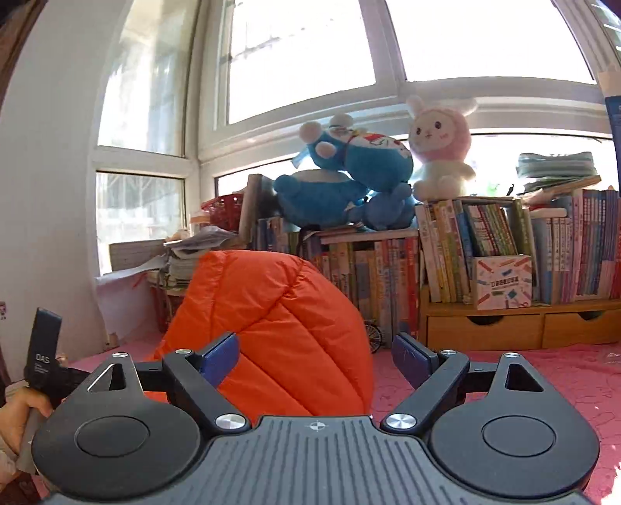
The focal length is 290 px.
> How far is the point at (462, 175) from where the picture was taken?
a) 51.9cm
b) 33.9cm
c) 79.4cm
a
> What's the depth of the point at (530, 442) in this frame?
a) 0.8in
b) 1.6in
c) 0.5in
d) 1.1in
b
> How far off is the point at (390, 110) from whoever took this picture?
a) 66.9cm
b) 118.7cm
a
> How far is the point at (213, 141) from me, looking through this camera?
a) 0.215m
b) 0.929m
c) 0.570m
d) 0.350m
b
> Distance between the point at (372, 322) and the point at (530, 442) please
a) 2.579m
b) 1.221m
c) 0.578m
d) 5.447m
c
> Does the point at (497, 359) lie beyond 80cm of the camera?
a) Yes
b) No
b
